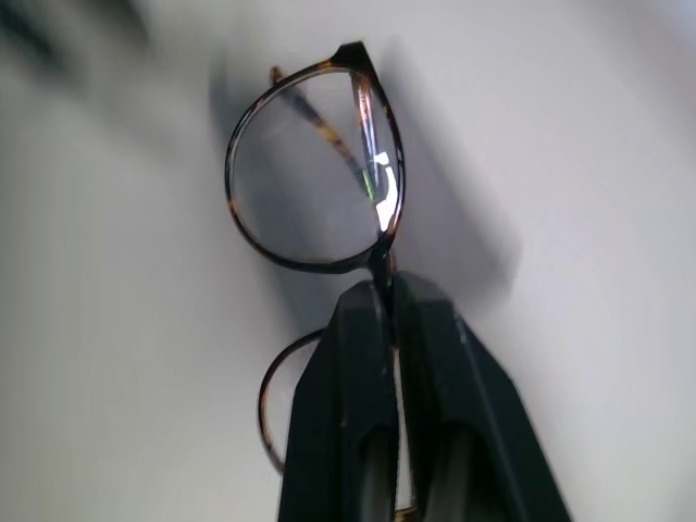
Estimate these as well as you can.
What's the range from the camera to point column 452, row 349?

7 centimeters

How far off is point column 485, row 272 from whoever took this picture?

24 centimeters

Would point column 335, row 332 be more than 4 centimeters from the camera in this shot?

yes

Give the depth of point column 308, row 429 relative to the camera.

6 centimeters

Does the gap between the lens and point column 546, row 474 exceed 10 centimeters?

no

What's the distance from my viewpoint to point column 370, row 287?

9 centimeters

